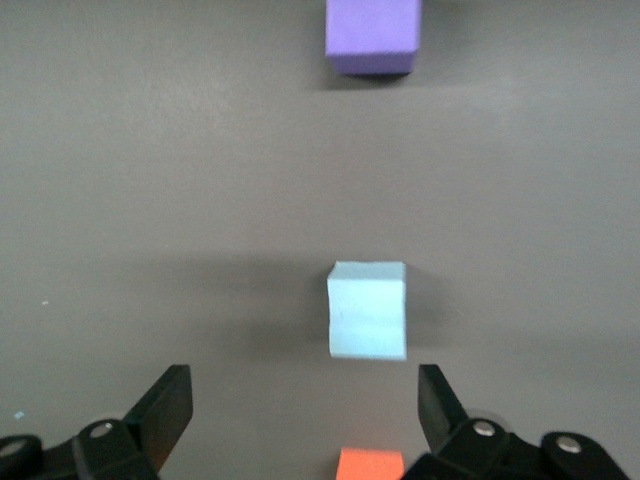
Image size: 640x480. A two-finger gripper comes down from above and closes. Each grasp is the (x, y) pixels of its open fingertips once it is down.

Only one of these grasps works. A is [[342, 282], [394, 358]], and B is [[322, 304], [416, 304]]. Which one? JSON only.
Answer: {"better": "B", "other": "finger_hits_object"}

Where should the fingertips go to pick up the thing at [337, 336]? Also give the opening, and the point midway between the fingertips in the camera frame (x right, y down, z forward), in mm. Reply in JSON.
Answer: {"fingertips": [[321, 305], [417, 306]], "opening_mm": 75, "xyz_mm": [36, 51, 305]}

